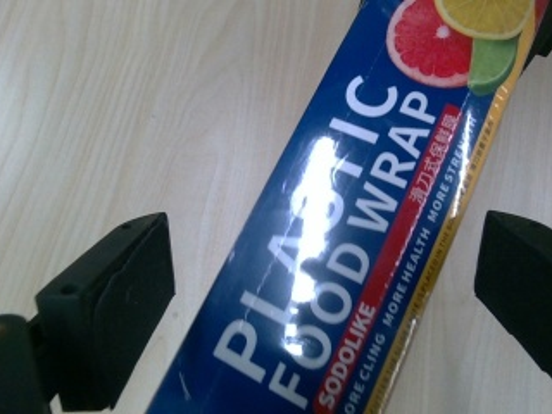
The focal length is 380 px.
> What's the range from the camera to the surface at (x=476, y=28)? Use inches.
Roughly 4.1 in
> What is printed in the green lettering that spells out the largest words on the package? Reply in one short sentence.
The largest words are white, not green, and they read "PLASTIC FOOD WRAP".
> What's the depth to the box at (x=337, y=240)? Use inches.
Roughly 3.8 in
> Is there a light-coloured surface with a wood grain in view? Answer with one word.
Yes
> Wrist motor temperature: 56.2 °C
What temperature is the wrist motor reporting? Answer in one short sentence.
The wrist motor is reporting 56.2 °C.
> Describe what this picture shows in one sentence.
A long blue box of plastic food wrap with citrus fruit pictured on it lies on a light wood-grain surface between two black gripper fingers.
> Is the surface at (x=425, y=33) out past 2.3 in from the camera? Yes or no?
Yes
